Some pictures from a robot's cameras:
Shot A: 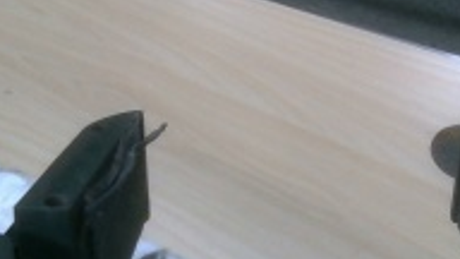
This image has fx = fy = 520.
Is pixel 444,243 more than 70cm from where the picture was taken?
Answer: No.
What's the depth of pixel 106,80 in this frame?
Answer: 45.8cm.
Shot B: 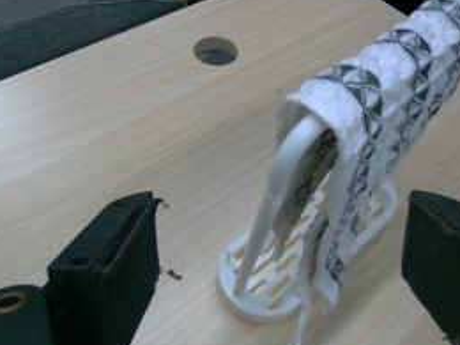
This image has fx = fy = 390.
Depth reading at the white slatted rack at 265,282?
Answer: 27.5cm.
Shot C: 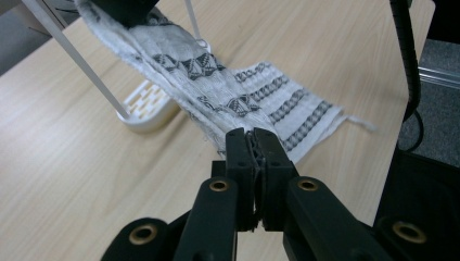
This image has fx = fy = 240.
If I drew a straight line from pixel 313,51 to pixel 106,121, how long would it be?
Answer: 31.3cm.
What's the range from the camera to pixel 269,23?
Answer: 39.4cm.
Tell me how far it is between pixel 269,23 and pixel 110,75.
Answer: 27.5cm.
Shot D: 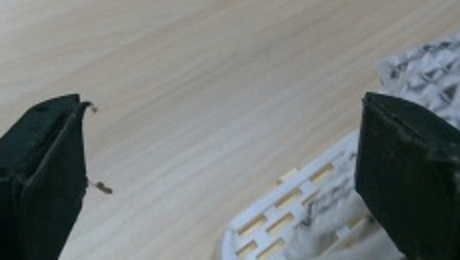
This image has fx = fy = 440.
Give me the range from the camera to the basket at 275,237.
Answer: 28.7cm.
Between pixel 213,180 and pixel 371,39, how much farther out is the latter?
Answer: 8.0cm.
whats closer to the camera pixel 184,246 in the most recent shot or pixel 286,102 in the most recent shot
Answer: Pixel 184,246 in the most recent shot.
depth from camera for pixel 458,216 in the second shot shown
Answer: 7.9cm.
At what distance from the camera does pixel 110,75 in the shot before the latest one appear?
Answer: 37.5cm.
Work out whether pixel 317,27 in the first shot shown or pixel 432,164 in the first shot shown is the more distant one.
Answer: Pixel 317,27 in the first shot shown.
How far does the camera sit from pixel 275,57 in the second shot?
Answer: 43.2cm.
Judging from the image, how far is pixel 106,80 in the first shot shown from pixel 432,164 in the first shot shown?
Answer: 27.6cm.
